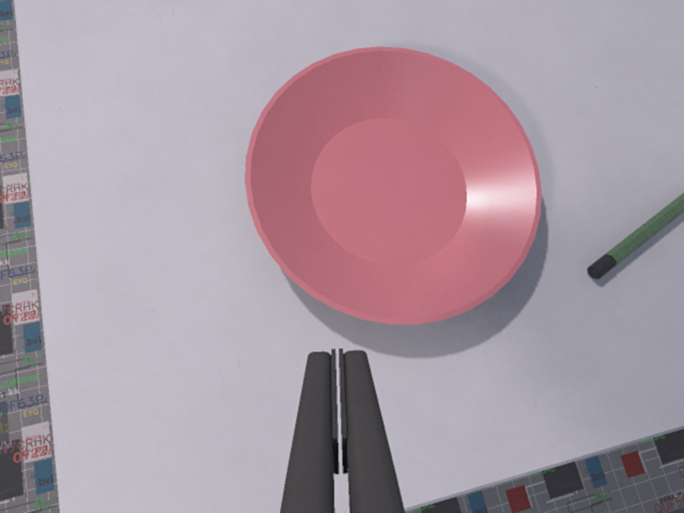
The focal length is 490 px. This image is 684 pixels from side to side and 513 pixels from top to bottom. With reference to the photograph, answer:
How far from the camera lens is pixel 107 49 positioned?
29.7 centimetres

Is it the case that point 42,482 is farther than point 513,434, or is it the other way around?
point 42,482

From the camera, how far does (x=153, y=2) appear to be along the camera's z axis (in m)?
0.309

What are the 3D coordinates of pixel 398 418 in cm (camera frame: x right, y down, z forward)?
(3.0, 8.5, 25.6)

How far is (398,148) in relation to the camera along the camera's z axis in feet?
0.965

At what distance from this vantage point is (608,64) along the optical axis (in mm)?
332

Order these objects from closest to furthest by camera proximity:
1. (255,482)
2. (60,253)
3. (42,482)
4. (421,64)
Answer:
(255,482) → (60,253) → (421,64) → (42,482)

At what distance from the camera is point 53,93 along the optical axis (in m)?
0.286

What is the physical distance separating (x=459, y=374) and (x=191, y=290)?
0.152 m

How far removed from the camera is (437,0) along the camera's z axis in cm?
33.2

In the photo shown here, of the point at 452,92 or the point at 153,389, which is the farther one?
the point at 452,92

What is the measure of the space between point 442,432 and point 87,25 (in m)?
0.318

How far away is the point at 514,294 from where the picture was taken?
0.281 metres

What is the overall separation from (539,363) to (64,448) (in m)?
0.250

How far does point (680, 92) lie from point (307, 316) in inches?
11.66

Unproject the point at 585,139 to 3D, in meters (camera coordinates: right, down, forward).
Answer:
(0.157, -0.076, 0.314)

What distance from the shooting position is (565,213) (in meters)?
0.298
